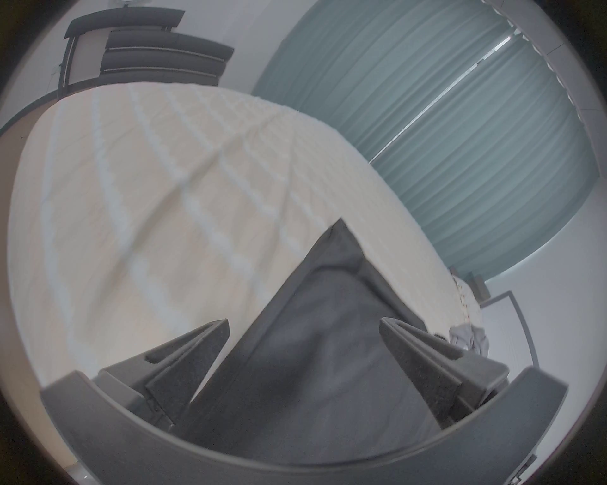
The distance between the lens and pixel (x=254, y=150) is 27 centimetres.
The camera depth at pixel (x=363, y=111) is 113 centimetres.
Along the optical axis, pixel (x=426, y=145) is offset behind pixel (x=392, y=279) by 69 centimetres.
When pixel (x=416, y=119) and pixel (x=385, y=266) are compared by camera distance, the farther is pixel (x=416, y=119).
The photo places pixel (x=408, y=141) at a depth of 107 centimetres.
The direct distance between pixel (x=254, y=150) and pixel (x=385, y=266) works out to 35 centimetres.
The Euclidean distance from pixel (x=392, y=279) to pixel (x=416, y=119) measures 143 centimetres.
